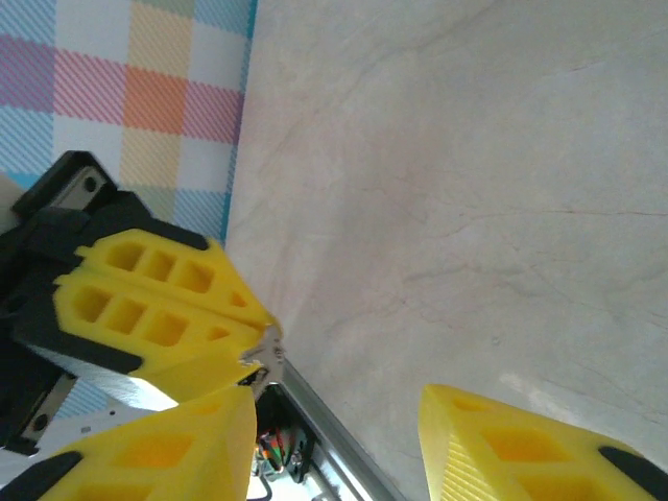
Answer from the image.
**How far into the scene is point (652, 25), counting from the camera? A rough figure will do.**
The depth is 8 in.

**Estimate how far from the lens point (70, 318) is. A rough figure will do.**
Close to 5 in.

**In this picture, how far from the camera is point (87, 310)? A rough figure will do.**
Depth: 5 in.

**Of point (98, 164) and point (122, 234), which one is farther from the camera?**
I'd go with point (98, 164).

